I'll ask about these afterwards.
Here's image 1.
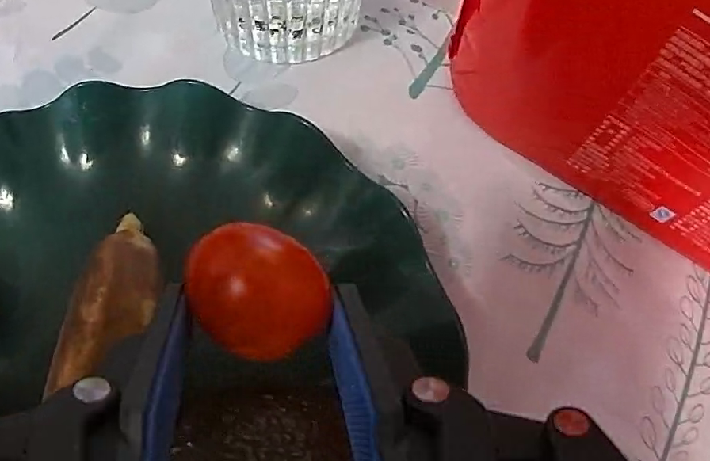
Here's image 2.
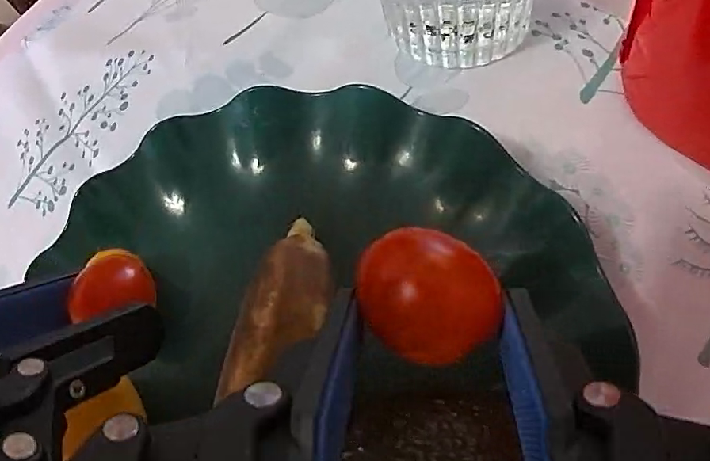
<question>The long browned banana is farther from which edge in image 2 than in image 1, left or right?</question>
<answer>Left.</answer>
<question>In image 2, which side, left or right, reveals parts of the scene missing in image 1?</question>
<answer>Left.</answer>
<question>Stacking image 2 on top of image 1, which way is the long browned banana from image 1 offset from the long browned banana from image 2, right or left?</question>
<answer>Left.</answer>
